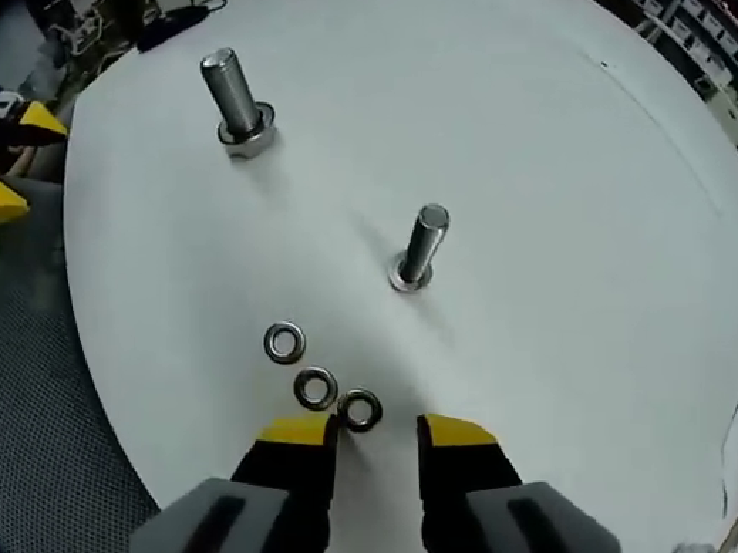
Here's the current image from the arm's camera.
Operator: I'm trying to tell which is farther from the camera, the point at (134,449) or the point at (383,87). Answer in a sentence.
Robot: Of the point at (134,449) and the point at (383,87), the more remote from the camera is the point at (383,87).
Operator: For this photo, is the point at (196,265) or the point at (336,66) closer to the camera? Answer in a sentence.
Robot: For the point at (196,265) versus the point at (336,66), closer to the camera is the point at (196,265).
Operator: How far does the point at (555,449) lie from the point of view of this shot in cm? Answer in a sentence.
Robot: In this image, the depth of the point at (555,449) is roughly 11.4 centimetres.
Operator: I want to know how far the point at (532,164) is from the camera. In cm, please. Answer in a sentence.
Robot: Along the camera's viewing axis, the point at (532,164) is 16.1 centimetres out.
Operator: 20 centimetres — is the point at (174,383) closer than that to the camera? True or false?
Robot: true
